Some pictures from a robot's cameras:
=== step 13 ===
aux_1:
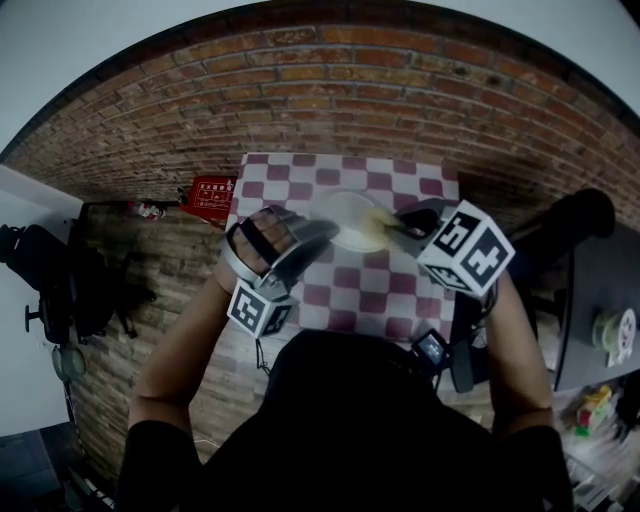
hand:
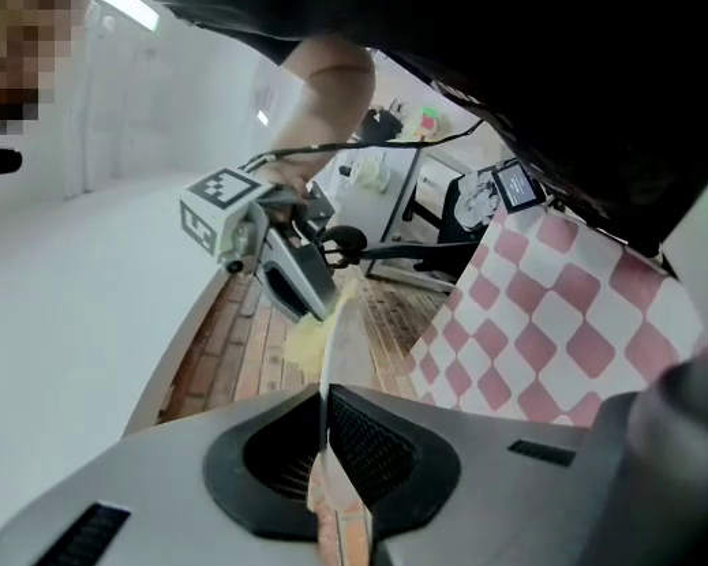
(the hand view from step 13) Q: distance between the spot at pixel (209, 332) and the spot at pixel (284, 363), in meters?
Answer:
0.25m
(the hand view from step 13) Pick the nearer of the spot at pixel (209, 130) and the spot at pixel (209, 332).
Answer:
the spot at pixel (209, 332)
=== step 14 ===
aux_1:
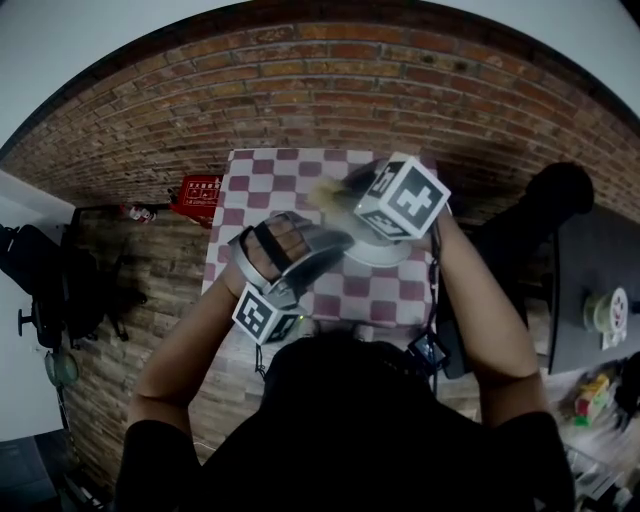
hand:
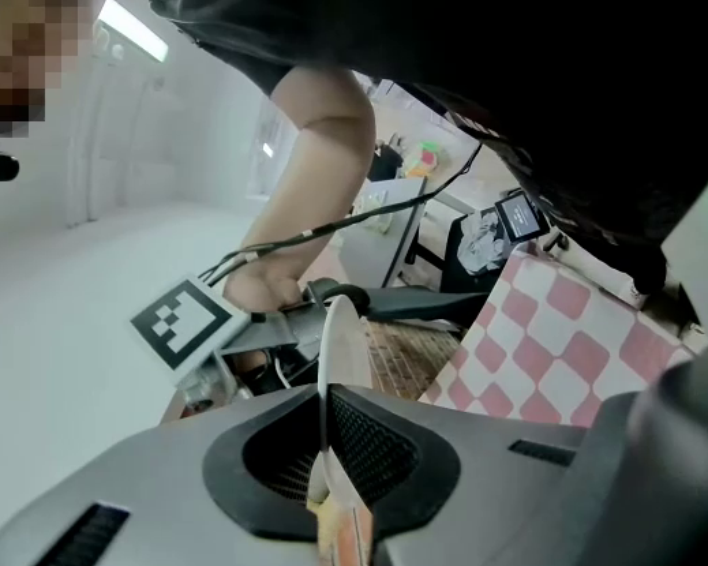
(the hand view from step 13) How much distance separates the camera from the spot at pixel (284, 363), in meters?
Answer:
0.54m
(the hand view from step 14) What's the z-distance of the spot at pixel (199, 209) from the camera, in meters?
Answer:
1.84m
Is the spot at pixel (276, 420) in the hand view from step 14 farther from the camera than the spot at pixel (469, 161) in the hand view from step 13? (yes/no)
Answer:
no
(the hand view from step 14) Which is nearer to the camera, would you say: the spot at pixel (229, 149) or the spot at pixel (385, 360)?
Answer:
the spot at pixel (385, 360)
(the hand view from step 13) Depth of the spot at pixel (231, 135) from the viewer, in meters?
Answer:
2.06m
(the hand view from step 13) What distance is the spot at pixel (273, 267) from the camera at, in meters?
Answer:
0.20m
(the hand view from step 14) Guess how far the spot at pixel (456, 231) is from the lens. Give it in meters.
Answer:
1.06m
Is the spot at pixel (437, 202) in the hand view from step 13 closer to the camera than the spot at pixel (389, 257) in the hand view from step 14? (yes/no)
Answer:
no
